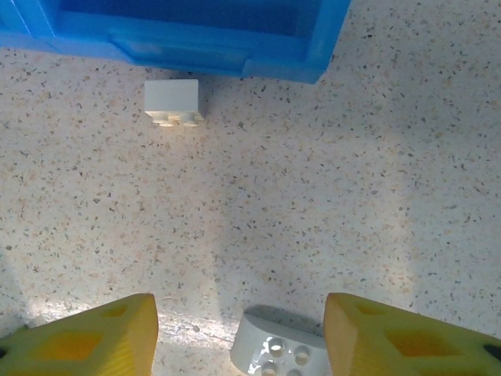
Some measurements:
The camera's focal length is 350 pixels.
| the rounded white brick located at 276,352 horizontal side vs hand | Right. |
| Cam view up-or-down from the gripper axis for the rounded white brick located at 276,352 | Down. |
